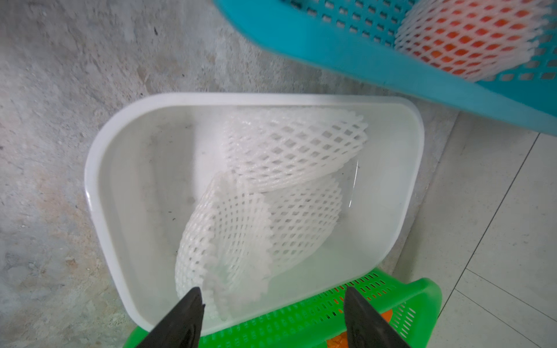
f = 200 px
Input: In the gripper's own coordinates, how far up or down is the green basket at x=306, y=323 from its approach axis?
Output: Down 8.0 cm.
Input: How far forward of the tool tip is the green basket, along the tool axis?
Output: 3.5 cm.
Input: is the green basket on the gripper's right side
Answer yes or no.
Output: Yes.
Input: how far ahead along the gripper direction is the white tub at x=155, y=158
Output: 8.8 cm.
